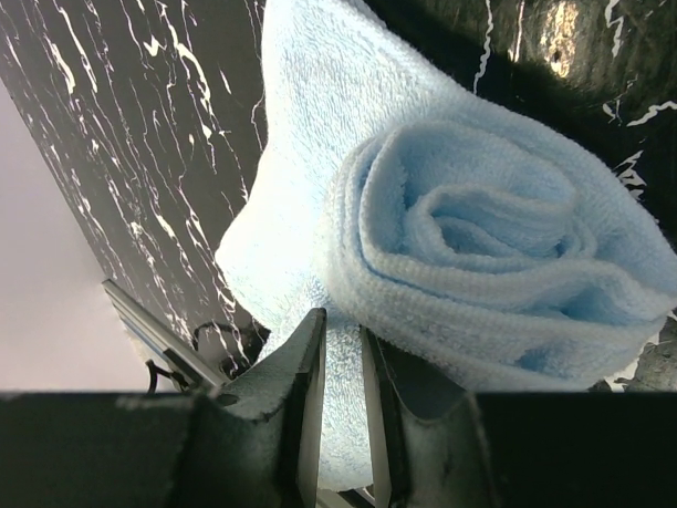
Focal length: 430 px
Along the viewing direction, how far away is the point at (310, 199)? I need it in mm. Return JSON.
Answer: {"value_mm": 160}
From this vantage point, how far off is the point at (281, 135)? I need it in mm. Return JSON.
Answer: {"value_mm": 154}
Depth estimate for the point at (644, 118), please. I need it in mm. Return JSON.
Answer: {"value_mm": 90}
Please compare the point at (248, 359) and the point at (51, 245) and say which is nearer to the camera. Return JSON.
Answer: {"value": "point at (248, 359)"}
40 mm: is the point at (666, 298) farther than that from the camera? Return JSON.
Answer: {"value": true}
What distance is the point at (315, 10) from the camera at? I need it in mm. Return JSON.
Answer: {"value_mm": 124}
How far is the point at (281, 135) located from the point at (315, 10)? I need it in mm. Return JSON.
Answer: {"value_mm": 43}
